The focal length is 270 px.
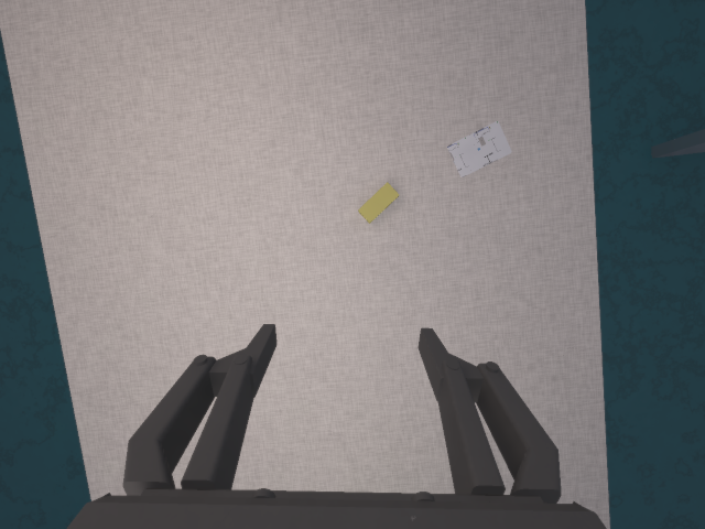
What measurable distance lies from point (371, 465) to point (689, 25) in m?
2.16

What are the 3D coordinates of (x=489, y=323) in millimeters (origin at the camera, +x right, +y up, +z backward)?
(223, -96, -430)

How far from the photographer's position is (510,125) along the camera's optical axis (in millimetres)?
407

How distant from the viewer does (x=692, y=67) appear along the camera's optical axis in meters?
1.19

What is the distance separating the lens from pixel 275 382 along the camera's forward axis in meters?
0.45

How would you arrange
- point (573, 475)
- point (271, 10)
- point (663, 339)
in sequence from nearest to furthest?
point (271, 10) < point (573, 475) < point (663, 339)

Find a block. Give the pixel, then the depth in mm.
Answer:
(378, 203), 403 mm

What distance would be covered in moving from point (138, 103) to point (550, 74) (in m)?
0.64

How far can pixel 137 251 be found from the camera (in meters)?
0.43

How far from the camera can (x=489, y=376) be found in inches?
3.81

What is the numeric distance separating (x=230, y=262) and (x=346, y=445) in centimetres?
36.4

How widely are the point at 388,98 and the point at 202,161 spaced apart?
1.012 feet

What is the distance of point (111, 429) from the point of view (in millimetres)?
458

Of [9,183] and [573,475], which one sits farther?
[9,183]

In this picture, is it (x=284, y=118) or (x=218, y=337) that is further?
(x=218, y=337)

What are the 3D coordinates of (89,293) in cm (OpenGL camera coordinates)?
(-43.7, -4.9, -44.1)

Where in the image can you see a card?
(479, 149)

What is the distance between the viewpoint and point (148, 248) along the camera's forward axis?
0.43 metres

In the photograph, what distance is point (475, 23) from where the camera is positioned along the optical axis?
1.306 ft
